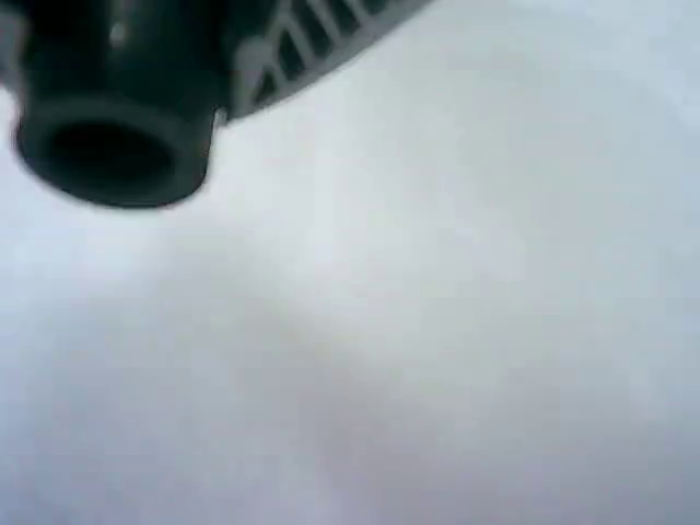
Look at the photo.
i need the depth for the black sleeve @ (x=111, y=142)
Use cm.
Around 8.4 centimetres
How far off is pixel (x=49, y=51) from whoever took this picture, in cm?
Around 6.8 centimetres
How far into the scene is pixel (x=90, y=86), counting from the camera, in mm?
Around 68 millimetres
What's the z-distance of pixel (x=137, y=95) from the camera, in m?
Around 0.069 metres
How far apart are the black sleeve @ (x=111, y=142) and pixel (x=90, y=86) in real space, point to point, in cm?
Around 1.7 centimetres
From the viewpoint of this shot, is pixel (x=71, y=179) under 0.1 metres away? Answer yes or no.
Yes
